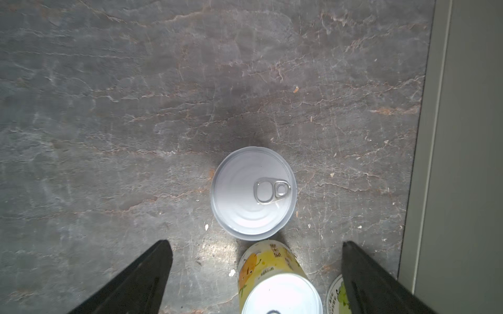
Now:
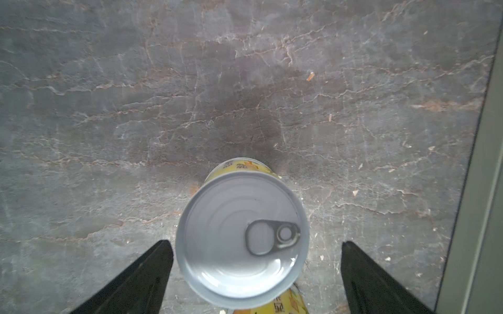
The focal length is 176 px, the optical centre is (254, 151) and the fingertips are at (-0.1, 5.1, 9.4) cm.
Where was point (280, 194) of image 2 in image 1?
[277, 162]
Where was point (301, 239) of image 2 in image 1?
[291, 192]
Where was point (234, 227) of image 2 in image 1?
[247, 183]
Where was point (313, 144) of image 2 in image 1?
[299, 138]
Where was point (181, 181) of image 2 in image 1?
[202, 166]
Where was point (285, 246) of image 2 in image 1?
[281, 196]
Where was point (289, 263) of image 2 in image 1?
[283, 209]
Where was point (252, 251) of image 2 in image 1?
[259, 199]
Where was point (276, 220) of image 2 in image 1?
[274, 178]
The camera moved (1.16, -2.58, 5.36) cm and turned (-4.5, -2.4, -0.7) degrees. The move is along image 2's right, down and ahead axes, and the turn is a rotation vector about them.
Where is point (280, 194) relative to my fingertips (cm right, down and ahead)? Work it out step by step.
Same point in image 1: (277, 162)
Lens distortion: small
With the camera's turn undone = (277, 162) rotated by (4.5, 2.4, 0.7) degrees = (284, 149)
Parallax in y = 149 - 194 = -45 px
Pixels from centre = 149 - 151 = -2 px
Depth = (focal length * move down - pixels from centre * move ahead) / parallax = (176 * (-2.58) - (-2) * 5.36) / (-45) = (-454.08 - (-10.72)) / (-45) = -443.36 / (-45) = 9.9 cm
Right of the camera ≈ 1.4 cm
Down from the camera ≈ 2.2 cm
Offset = (right, down, depth) - fingertips = (1.4, 2.2, 9.9) - (-0.1, 5.1, 9.4) = (1.5, -2.9, 0.5) cm
If I closed now, would that point be between the fingertips? no
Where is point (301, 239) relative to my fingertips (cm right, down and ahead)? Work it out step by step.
Same point in image 1: (291, 192)
Lens distortion: small
With the camera's turn undone = (291, 192) rotated by (4.5, 2.4, 0.7) degrees = (298, 178)
Parallax in y = 178 - 239 = -61 px
Pixels from centre = 178 - 151 = 27 px
Depth = (focal length * move down - pixels from centre * move ahead) / parallax = (176 * (-2.58) - 27 * 5.36) / (-61) = (-454.08 - 144.72) / (-61) = -598.8 / (-61) = 9.8 cm
Right of the camera ≈ 2.6 cm
Down from the camera ≈ 4.6 cm
Offset = (right, down, depth) - fingertips = (2.6, 4.6, 9.8) - (-0.1, 5.1, 9.4) = (2.7, -0.5, 0.4) cm
If I closed now, would that point be between the fingertips? maybe
